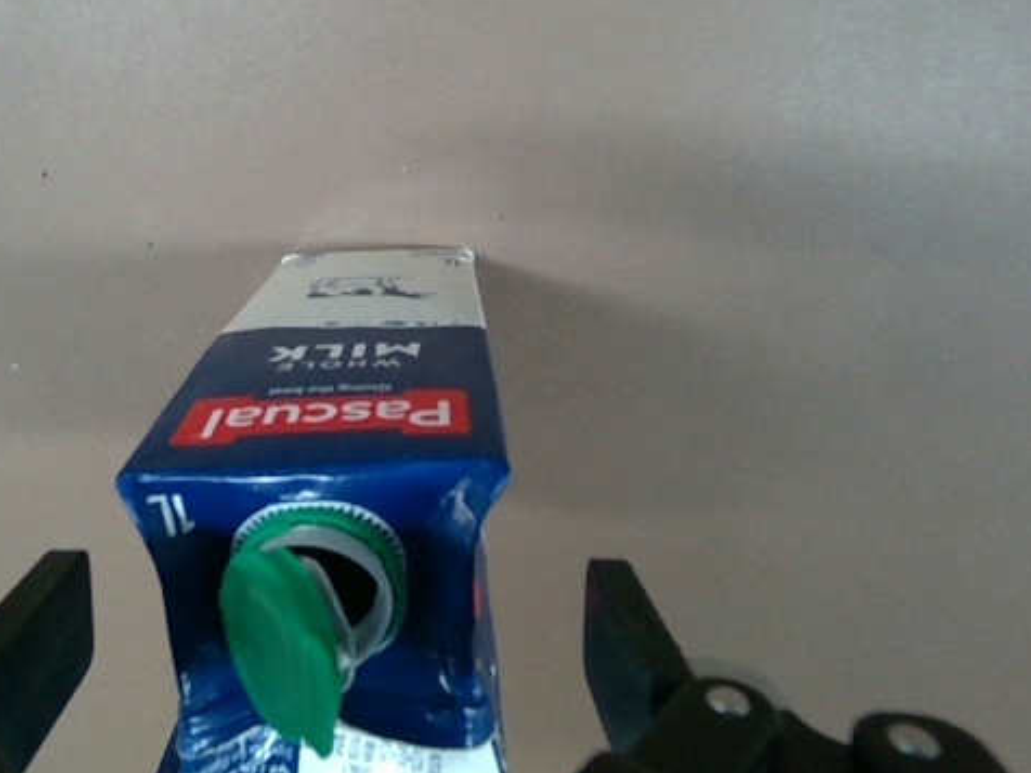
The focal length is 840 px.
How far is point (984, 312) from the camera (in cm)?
33.0
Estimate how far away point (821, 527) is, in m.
0.355
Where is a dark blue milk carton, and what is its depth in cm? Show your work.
Location: (321, 473)
Opposite edges: (137, 522), (481, 522)
Size in pixels = 481 − 137 = 344 px
True size ≈ 6.1 cm
Distance = focal length × true size / size in pixels = 840 × 6.1 / 344 = 14.9 cm
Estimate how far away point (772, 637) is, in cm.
36.9
